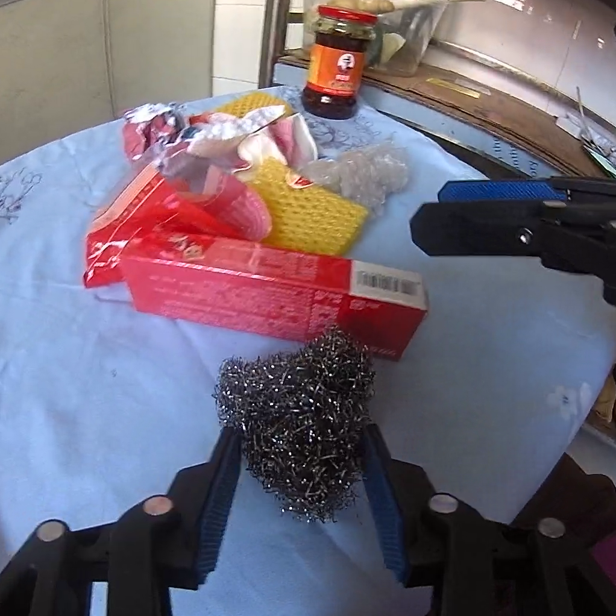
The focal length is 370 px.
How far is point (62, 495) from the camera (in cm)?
11.9
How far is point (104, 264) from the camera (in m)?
0.174
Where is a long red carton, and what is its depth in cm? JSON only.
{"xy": [229, 283], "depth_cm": 15.3}
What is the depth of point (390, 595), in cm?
11.1
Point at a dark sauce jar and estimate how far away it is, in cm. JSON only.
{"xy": [342, 32], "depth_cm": 28.1}
